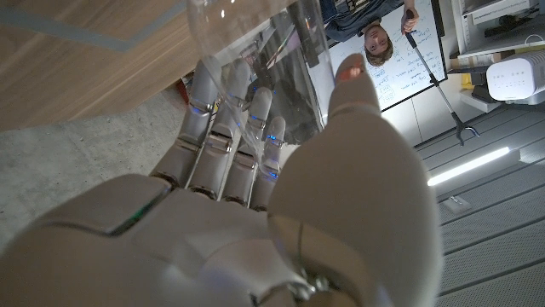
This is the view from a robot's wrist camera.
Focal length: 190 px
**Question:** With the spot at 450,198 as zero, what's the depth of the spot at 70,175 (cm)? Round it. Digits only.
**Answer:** -123

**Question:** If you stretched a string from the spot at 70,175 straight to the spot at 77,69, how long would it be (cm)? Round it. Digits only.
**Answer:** 20

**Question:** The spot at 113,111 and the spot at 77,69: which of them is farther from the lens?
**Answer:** spot at 113,111

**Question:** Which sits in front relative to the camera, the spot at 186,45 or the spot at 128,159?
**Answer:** spot at 186,45

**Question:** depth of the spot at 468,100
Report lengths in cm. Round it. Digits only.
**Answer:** 201

